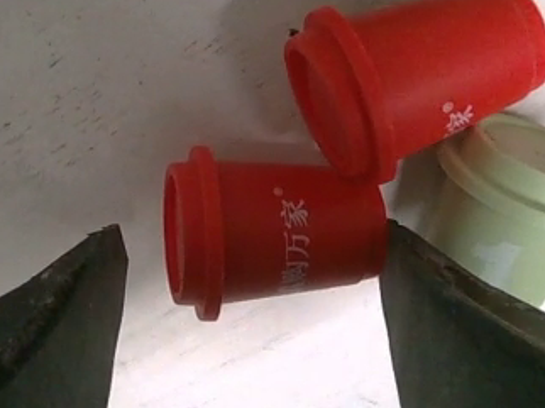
### Which of the surface at (244, 193) and the surface at (124, 393) is at the greater distance from the camera? Answer in JSON.
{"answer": "surface at (124, 393)"}

### Depth of the surface at (511, 209) from the viewer in cm? Answer in JSON.
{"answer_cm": 13.6}

### Judge whether the surface at (437, 210) lies more than 10 cm away from the camera. Answer in JSON.
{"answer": true}

### Camera distance of the surface at (518, 293) in cm? Answer in JSON.
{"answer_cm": 14.2}

### Can you tell how much farther the camera is from the surface at (124, 398) than from the surface at (171, 2) in cm? Answer in JSON.
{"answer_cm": 4.1}

### Let me check the distance from the surface at (437, 210) to the surface at (171, 2). (Unit: cm) Answer in JSON.
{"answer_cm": 7.4}

